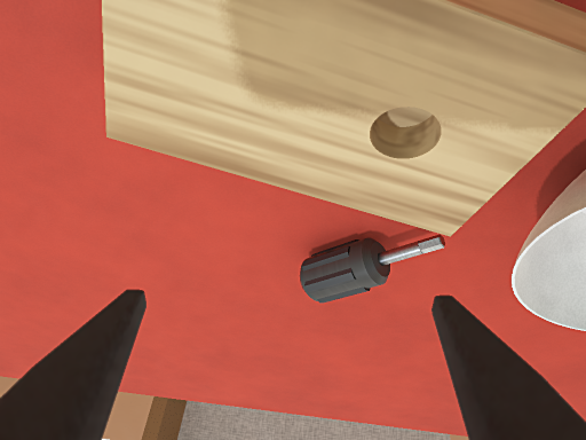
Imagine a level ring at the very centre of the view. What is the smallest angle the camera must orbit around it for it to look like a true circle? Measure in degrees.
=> 54°
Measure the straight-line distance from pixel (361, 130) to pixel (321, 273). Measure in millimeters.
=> 99 mm
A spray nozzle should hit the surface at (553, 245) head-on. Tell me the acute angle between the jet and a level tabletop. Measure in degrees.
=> 38°
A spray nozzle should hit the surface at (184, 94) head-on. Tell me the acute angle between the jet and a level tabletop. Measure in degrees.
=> 90°
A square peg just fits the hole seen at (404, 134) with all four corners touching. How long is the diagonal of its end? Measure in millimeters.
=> 22 mm
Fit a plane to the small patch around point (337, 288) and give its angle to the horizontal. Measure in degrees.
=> 8°
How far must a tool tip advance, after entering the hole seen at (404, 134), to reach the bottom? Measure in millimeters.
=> 15 mm
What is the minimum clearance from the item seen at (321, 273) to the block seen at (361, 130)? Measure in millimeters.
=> 14 mm
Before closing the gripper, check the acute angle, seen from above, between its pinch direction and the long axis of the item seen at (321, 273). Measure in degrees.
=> 41°
